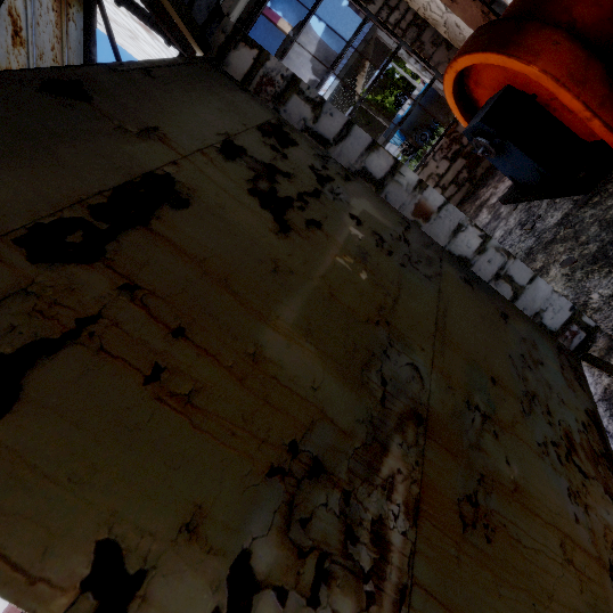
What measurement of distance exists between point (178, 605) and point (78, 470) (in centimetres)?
38

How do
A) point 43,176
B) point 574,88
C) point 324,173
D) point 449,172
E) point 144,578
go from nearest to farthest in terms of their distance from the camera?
point 144,578
point 43,176
point 324,173
point 574,88
point 449,172

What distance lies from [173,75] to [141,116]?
63 cm

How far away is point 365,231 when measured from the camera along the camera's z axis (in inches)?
92.9

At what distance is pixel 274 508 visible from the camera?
1068mm

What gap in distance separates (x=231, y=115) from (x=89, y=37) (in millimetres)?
1493

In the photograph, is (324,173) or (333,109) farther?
(333,109)

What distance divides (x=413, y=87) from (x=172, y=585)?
203 feet

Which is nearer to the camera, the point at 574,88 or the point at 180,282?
the point at 180,282

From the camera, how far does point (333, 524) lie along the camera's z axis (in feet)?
3.71

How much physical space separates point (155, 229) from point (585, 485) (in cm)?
253

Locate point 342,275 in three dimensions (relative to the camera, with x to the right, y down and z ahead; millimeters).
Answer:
(194, -168, 1936)

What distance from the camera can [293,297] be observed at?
163 cm

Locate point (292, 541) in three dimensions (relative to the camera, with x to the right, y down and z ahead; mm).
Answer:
(-38, 661, 1041)

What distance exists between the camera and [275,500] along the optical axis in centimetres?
108

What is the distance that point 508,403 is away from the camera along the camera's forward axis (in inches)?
80.6

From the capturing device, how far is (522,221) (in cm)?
557

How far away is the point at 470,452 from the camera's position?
164 centimetres

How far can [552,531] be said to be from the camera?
1.62 metres

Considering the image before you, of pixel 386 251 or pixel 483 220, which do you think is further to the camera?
pixel 483 220

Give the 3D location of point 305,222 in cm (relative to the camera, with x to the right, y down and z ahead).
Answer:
(0, -47, 205)

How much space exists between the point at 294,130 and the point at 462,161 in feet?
24.1

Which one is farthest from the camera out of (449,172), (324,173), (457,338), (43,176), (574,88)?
(449,172)
